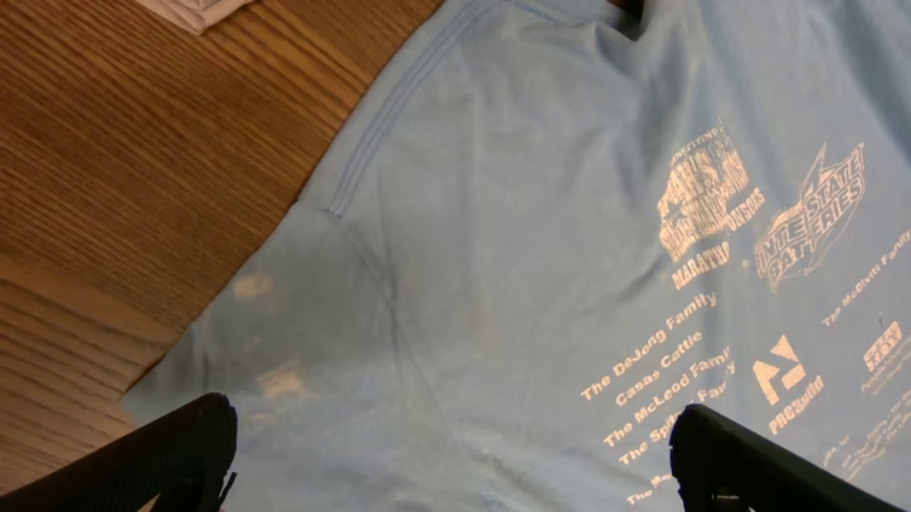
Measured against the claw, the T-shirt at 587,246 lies right.
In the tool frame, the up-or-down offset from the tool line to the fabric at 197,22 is 77 millimeters up.
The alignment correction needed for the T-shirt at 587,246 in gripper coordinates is 77 millimeters right and 42 millimeters down.
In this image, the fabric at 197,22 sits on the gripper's left.
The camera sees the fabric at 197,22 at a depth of 207 millimeters.
